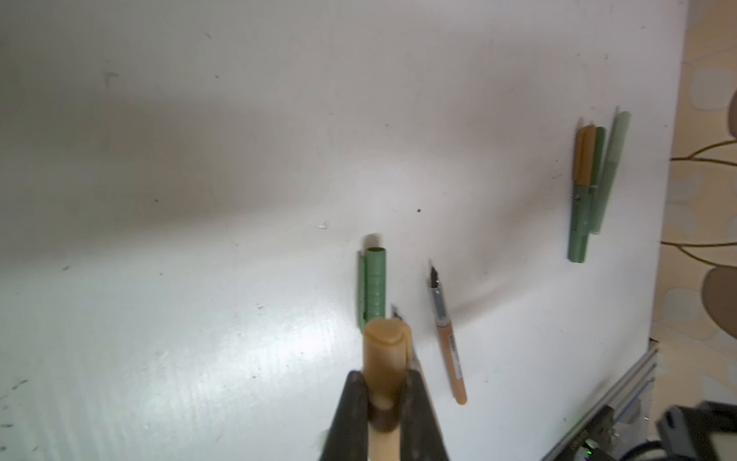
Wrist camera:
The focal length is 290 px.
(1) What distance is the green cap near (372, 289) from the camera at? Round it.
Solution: 7 in
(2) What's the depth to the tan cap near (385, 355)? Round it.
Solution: 3 in
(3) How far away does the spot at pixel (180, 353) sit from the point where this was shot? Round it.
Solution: 6 in
